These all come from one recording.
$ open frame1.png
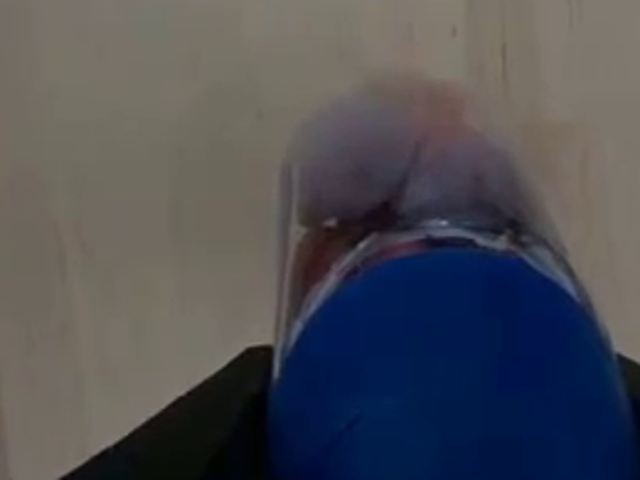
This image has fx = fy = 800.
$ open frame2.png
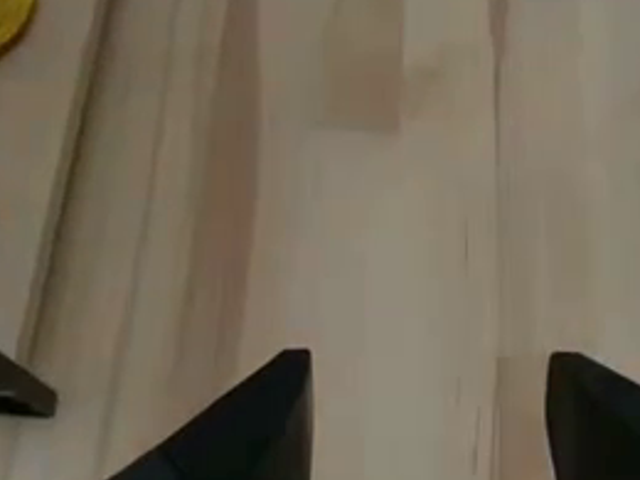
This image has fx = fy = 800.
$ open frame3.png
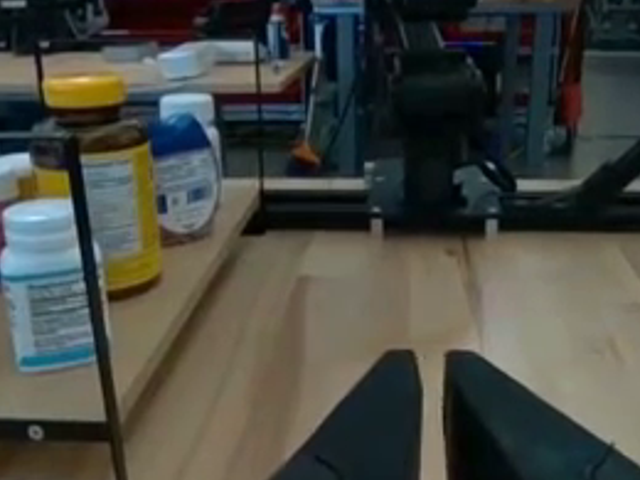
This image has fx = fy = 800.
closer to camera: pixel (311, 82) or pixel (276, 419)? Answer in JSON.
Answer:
{"answer": "pixel (276, 419)"}
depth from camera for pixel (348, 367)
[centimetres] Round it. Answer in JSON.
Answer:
{"answer_cm": 51}
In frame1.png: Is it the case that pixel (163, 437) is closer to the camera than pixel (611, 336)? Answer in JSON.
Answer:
{"answer": true}
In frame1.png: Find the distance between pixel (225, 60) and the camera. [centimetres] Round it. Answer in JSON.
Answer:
{"answer_cm": 17}
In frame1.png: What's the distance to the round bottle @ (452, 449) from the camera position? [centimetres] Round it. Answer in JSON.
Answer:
{"answer_cm": 8}
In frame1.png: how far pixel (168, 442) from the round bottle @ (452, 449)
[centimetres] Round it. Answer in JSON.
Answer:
{"answer_cm": 3}
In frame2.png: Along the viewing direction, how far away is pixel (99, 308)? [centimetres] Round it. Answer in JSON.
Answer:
{"answer_cm": 35}
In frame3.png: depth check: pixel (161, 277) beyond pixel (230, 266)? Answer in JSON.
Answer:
{"answer": false}
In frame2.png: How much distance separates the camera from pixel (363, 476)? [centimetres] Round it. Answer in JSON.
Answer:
{"answer_cm": 32}
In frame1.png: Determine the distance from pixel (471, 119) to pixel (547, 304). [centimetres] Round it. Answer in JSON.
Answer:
{"answer_cm": 10}
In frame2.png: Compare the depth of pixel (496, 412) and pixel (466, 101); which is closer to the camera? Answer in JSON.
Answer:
{"answer": "pixel (496, 412)"}
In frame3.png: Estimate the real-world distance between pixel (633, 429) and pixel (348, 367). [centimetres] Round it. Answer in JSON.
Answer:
{"answer_cm": 18}
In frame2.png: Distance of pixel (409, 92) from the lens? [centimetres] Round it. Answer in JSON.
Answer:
{"answer_cm": 40}
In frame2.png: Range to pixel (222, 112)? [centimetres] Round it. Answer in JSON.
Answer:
{"answer_cm": 39}
